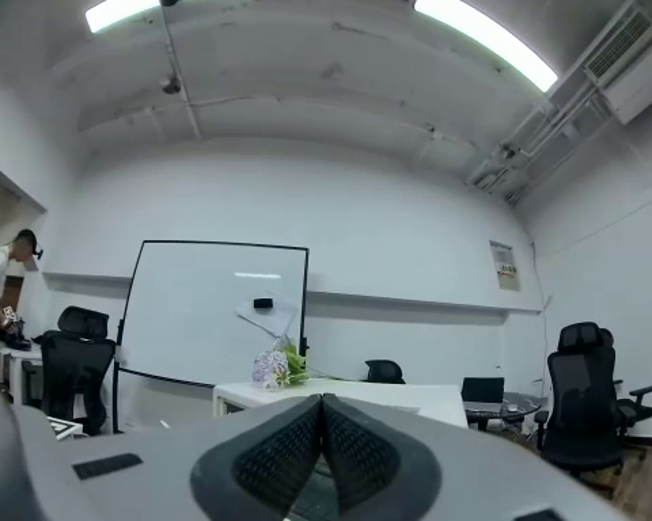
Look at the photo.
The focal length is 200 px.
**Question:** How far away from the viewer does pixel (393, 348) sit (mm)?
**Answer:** 1382 mm.

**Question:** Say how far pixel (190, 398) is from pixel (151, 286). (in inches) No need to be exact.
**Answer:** About 31 in.

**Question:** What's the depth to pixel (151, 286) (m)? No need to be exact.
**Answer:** I'd estimate 1.05 m.

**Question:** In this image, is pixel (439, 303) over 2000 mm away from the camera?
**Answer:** no

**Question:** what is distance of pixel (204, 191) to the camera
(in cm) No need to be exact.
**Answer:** 158 cm, roughly.

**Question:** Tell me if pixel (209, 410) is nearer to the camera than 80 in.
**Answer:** yes

